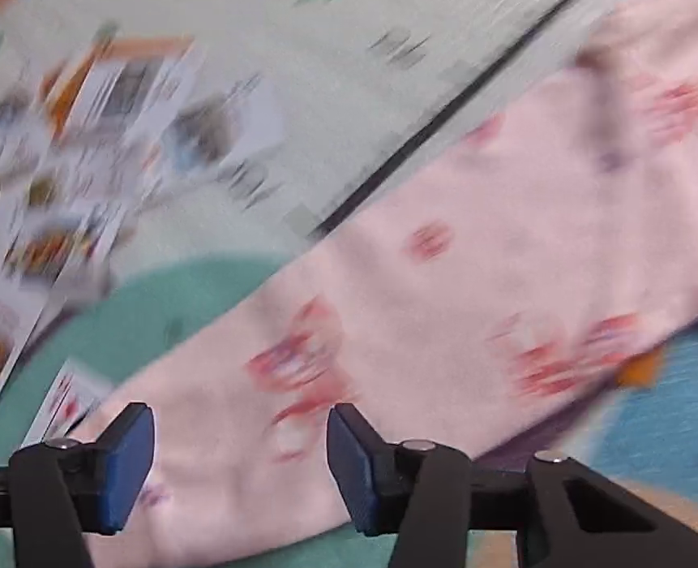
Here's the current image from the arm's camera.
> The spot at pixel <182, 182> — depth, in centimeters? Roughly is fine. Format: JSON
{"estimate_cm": 28}
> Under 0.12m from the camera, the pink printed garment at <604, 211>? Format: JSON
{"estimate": false}
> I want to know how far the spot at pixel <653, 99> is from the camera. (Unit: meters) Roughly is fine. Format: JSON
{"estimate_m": 0.23}
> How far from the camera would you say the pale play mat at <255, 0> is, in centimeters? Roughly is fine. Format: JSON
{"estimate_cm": 34}
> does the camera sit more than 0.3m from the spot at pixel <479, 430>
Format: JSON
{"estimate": false}
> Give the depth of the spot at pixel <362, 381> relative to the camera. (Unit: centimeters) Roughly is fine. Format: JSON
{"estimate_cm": 21}
